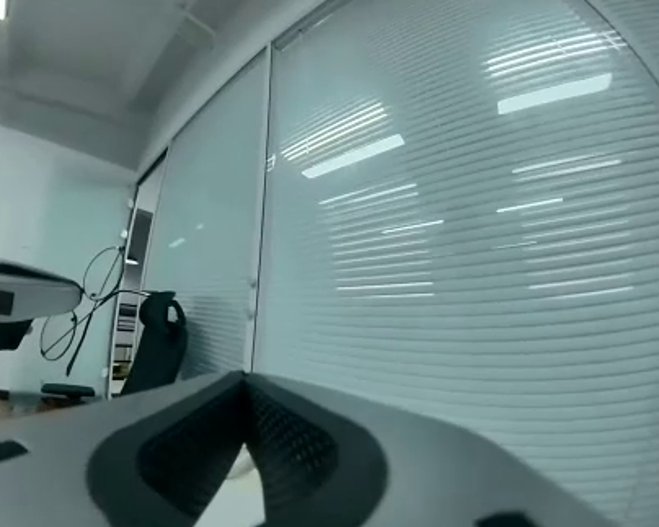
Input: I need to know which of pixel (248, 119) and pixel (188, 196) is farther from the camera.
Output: pixel (188, 196)
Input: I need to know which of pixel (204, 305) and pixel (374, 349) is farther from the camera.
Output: pixel (204, 305)
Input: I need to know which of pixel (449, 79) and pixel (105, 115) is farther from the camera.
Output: pixel (105, 115)
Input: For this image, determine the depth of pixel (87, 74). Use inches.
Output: 60.2
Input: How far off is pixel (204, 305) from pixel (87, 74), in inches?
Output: 134.0
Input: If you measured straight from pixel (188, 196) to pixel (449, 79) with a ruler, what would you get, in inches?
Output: 46.8
